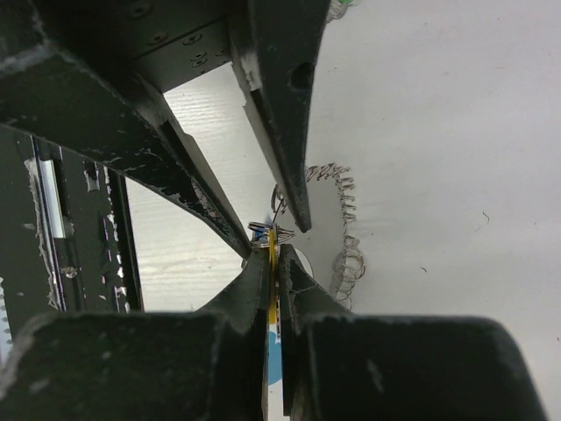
From the lens, the spot at (435, 259) is about 292 mm away.
In camera coordinates, the spot at (482, 73) has a depth of 277 mm.
The distance between the lens and the spot at (361, 203) is 290 mm.
The 3D distance between the spot at (361, 203) and the spot at (258, 93) comes to 214 mm.
The spot at (258, 93) and the spot at (500, 315) differ in depth, and the closer of them is the spot at (258, 93).
From where the picture was taken, the spot at (120, 108) is about 73 mm away.
The straight-line distance between the spot at (120, 108) and the spot at (510, 161) is 309 mm.
Measured from the camera, the spot at (510, 161) is 282 mm away.
